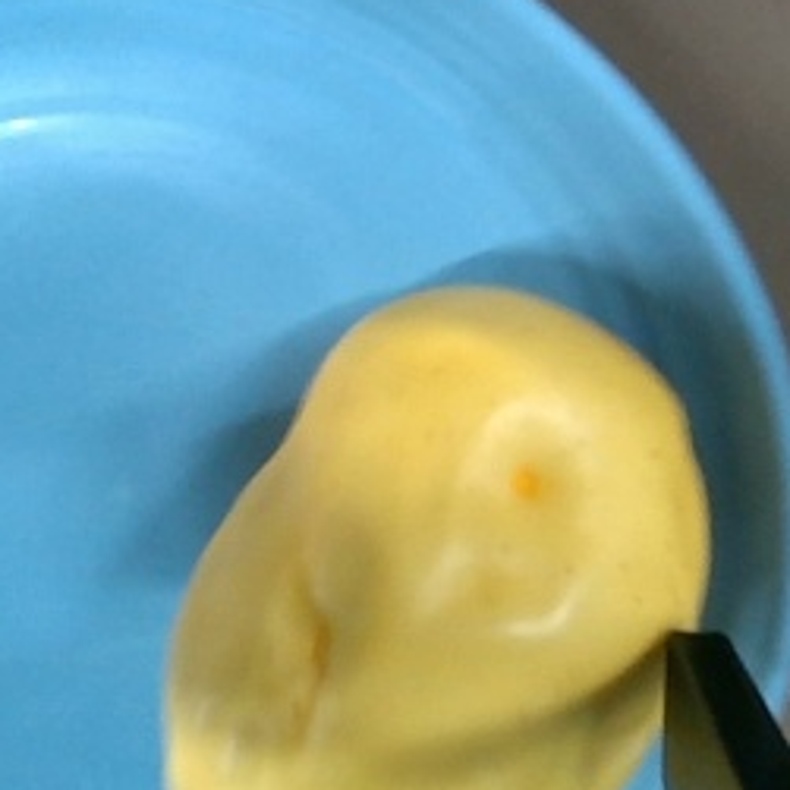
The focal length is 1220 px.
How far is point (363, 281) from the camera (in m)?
0.17
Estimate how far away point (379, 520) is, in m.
0.14
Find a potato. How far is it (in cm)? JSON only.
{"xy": [439, 605], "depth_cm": 14.1}
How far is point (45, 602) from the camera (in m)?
0.20
